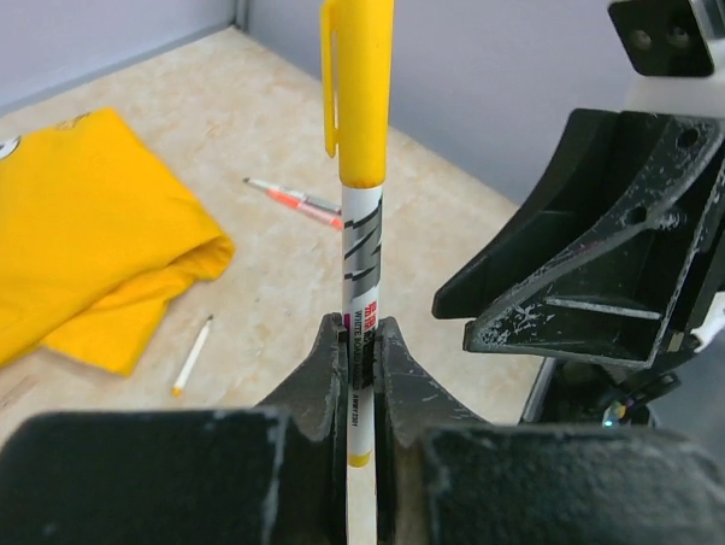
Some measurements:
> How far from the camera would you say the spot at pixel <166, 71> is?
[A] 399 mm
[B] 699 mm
[B] 699 mm
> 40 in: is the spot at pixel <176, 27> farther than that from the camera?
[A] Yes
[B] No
[B] No
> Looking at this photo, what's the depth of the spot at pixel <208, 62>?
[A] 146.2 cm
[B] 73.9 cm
[B] 73.9 cm
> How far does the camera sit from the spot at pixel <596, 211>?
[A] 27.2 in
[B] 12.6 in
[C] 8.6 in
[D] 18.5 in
[C] 8.6 in
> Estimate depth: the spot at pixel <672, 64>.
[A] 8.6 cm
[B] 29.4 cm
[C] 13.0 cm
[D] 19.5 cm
[D] 19.5 cm
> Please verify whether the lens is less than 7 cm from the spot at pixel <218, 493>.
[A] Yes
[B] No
[A] Yes
